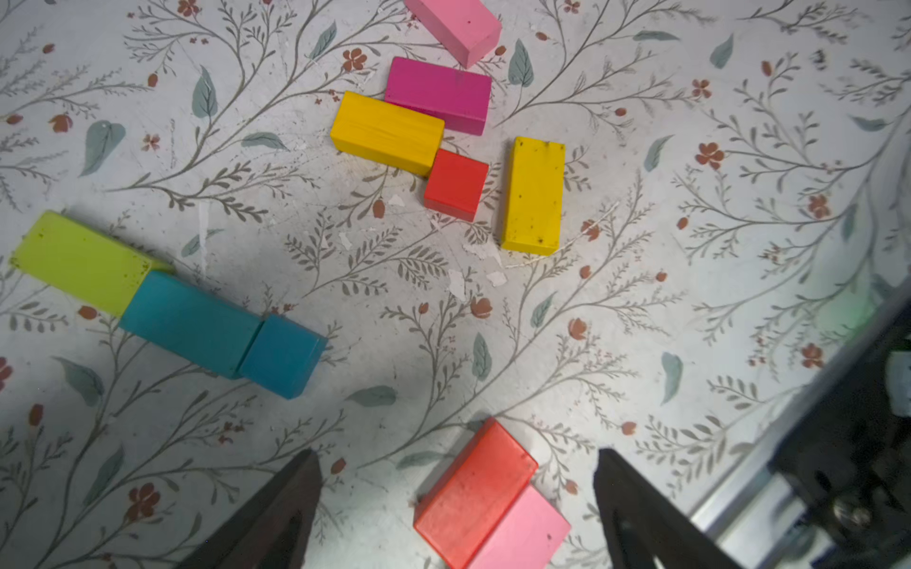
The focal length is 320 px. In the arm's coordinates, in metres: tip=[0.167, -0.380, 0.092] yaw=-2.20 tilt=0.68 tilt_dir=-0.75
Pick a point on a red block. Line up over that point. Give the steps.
Red block: pixel (466, 504)
Spot straight below the gripper: (441, 416)
Error right in the picture ≈ 0.011 m
Error up in the picture ≈ -0.036 m
Picture right, in the arm's axes = (cos(yaw), sin(yaw)) = (cos(-2.20), sin(-2.20)) = (-0.589, -0.808)
Picture up, in the arm's axes = (-sin(yaw), cos(yaw)) = (0.808, -0.589)
Move = error right × picture right + error up × picture up = 0.011 × (-0.589, -0.808) + (-0.036) × (0.808, -0.589) = (-0.036, 0.012) m
Goal = tip + move = (0.167, -0.380) + (-0.036, 0.012) = (0.131, -0.368) m
Length of the move = √((-0.036)² + 0.012²) = 0.038 m
Already lined up (within 0.02 m)? 0.038 ≥ 0.02, so no
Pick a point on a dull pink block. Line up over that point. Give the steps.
Dull pink block: pixel (447, 93)
Spot straight below the gripper: (441, 416)
Error right in the picture ≈ 0.002 m
Error up in the picture ≈ 0.169 m
Picture right, in the arm's axes = (cos(yaw), sin(yaw)) = (cos(-2.20), sin(-2.20)) = (-0.589, -0.808)
Picture up, in the arm's axes = (-sin(yaw), cos(yaw)) = (0.808, -0.589)
Move = error right × picture right + error up × picture up = 0.002 × (-0.589, -0.808) + 0.169 × (0.808, -0.589) = (0.135, -0.101) m
Goal = tip + move = (0.167, -0.380) + (0.135, -0.101) = (0.302, -0.481) m
Length of the move = √(0.135² + (-0.101)²) = 0.169 m
Already lined up (within 0.02 m)? 0.169 ≥ 0.02, so no
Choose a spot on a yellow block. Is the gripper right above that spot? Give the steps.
Yellow block: pixel (384, 133)
Spot straight below the gripper: (441, 416)
Error right in the picture ≈ -0.033 m
Error up in the picture ≈ 0.143 m
Picture right, in the arm's axes = (cos(yaw), sin(yaw)) = (cos(-2.20), sin(-2.20)) = (-0.589, -0.808)
Picture up, in the arm's axes = (-sin(yaw), cos(yaw)) = (0.808, -0.589)
Move = error right × picture right + error up × picture up = -0.033 × (-0.589, -0.808) + 0.143 × (0.808, -0.589) = (0.135, -0.058) m
Goal = tip + move = (0.167, -0.380) + (0.135, -0.058) = (0.302, -0.438) m
Length of the move = √(0.135² + (-0.058)²) = 0.147 m
Lined up (within 0.02 m)? 0.147 ≥ 0.02, so no
